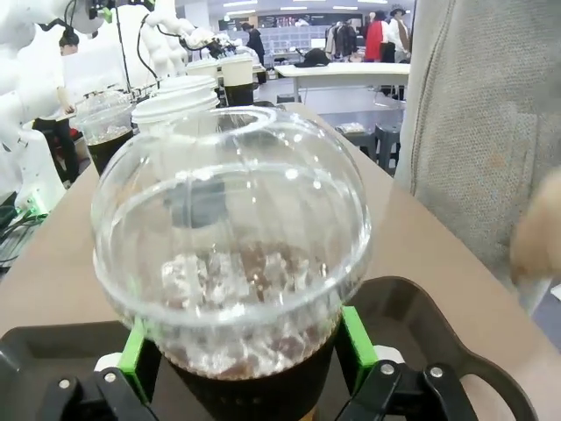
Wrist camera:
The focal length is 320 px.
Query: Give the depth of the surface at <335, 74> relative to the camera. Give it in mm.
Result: It's roughly 1797 mm from the lens.
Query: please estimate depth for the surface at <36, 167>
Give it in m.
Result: 0.702 m or so.
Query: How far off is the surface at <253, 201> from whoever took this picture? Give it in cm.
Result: 9.2 cm.
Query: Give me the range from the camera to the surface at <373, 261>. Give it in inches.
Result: That's 12.0 in.
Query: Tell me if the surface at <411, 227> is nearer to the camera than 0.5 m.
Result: yes
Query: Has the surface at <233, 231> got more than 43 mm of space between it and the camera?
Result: yes
